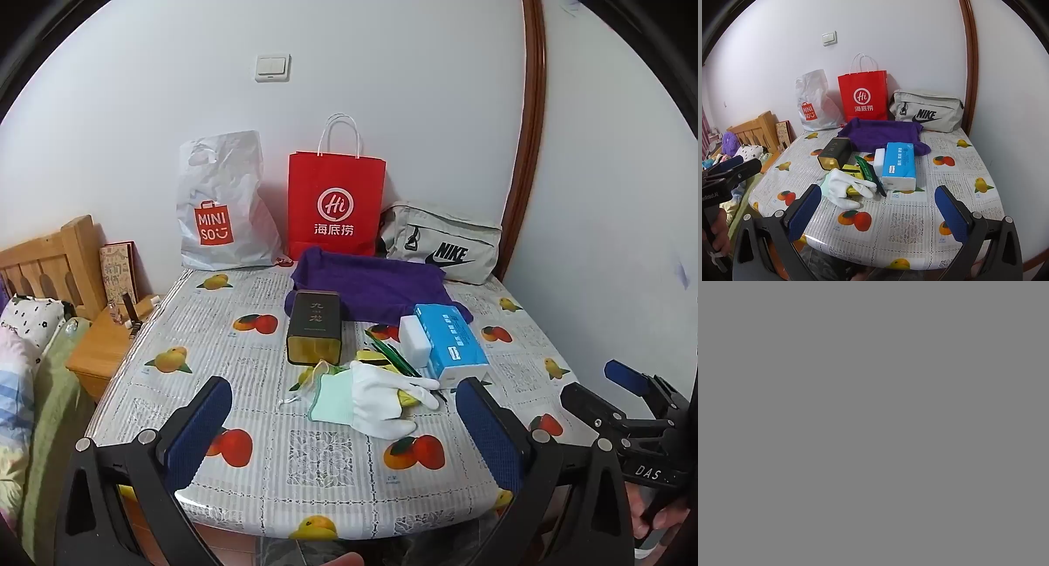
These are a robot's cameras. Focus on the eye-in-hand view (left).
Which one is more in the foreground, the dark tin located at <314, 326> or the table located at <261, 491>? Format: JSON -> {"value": "table"}
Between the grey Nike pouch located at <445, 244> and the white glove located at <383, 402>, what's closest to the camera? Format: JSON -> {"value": "white glove"}
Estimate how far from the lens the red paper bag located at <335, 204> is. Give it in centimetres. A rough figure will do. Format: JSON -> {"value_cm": 61}
